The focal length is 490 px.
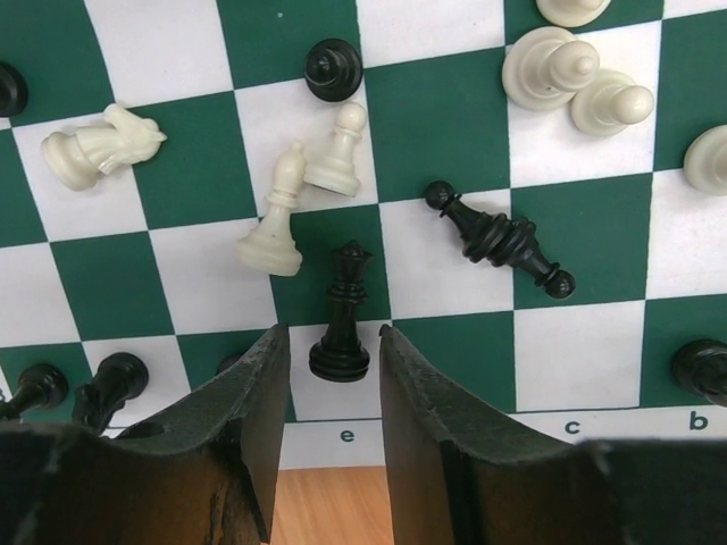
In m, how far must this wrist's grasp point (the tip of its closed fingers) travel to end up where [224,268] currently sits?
0.041

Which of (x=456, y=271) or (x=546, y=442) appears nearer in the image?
(x=546, y=442)

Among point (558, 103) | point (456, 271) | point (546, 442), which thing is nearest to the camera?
point (546, 442)

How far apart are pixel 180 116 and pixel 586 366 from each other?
144 mm

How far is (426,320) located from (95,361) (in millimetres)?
119

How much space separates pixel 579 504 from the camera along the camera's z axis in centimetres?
3.6

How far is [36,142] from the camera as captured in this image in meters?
0.147

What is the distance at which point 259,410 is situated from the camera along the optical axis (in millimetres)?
86

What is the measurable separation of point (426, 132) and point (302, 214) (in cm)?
4.3

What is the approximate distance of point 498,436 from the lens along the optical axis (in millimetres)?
71

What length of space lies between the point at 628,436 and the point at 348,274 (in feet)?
0.361

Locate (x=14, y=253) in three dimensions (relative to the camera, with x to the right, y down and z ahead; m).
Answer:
(-0.119, -0.006, 0.161)

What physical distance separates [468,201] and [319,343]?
61 mm

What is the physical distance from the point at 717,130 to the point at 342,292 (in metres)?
0.104

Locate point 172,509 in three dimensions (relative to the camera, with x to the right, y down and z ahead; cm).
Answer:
(-1.9, 2.3, 4.7)

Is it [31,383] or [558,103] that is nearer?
[558,103]

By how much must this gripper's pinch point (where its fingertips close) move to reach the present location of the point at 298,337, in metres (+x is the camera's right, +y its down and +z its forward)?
(-0.013, 0.003, 0.012)

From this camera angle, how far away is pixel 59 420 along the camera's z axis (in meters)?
0.183

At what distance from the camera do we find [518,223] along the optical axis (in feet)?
0.430

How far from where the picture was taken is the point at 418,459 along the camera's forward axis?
0.258ft

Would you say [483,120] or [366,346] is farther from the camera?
[366,346]

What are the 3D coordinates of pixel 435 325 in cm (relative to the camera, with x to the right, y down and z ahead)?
(2.2, 1.6, 15.5)

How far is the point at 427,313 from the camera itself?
0.503 ft

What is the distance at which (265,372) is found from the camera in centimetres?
10.2

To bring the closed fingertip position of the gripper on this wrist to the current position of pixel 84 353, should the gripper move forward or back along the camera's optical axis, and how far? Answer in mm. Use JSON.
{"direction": "forward", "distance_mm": 22}

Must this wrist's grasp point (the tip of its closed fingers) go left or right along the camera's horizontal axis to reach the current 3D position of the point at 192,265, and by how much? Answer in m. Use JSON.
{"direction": "left", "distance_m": 0.046}

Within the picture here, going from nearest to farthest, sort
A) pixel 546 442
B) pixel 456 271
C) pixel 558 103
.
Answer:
pixel 546 442, pixel 558 103, pixel 456 271
